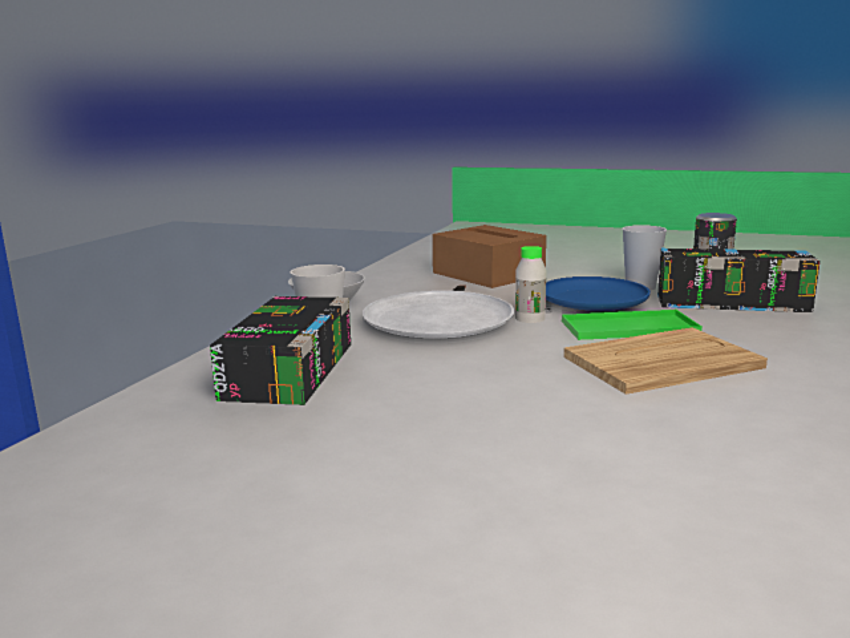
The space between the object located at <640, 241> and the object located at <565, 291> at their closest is 0.017 m.
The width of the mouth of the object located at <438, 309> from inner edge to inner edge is 0.223 m.
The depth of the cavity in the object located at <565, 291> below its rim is 0.017 m.
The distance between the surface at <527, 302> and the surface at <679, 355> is 0.250 m.
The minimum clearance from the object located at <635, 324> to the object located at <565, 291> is 0.014 m.
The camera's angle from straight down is 73 degrees.
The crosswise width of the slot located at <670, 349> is 0.048 m.
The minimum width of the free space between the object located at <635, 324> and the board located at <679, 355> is 0.010 m.
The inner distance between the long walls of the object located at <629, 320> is 0.083 m.
